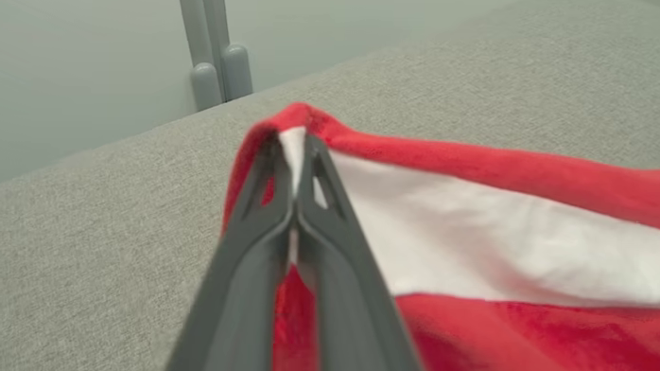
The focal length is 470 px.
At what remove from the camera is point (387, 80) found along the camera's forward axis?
1.243 feet

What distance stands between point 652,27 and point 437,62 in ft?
0.735

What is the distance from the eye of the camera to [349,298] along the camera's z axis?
0.069m

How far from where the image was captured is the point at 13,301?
0.224 metres

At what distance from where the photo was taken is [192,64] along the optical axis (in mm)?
596

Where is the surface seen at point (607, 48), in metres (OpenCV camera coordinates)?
(0.240, -0.119, 0.415)

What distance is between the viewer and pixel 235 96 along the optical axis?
2.159 feet

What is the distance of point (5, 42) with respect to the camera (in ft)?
1.465

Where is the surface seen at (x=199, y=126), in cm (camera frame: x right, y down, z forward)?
(-9.8, -4.5, 34.1)

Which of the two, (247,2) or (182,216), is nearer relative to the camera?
(182,216)

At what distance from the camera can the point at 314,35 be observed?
2.289 feet

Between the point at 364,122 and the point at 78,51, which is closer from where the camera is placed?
the point at 364,122

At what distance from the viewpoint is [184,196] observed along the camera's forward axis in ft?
0.907

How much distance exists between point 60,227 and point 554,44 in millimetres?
420

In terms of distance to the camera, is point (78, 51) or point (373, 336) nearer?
point (373, 336)

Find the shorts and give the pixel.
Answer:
[613, 329]

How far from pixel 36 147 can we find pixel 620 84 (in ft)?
2.024

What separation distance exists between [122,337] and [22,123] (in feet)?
1.417
